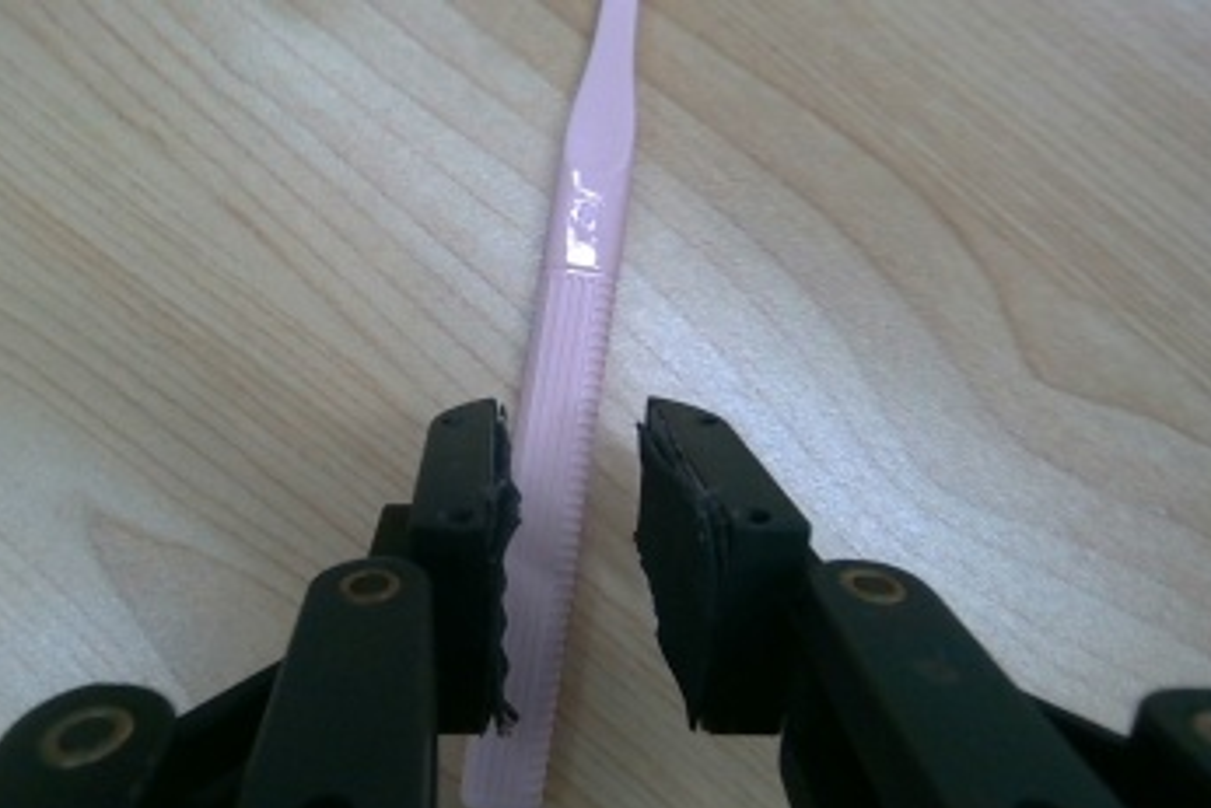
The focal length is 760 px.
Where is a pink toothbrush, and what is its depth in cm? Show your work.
Location: (554, 404)
Edge pixels: (523, 402), (595, 413)
Span in pixels = sqrt((595 - 523)**2 + (413 - 402)**2) = 73 px
Physical span ~ 1.2 cm
Distance = focal length * physical span / span in pixels = 760 * 1.2 / 73 = 12.5 cm
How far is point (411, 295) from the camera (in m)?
0.132
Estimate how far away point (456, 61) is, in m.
0.136
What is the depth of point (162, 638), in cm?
12.8
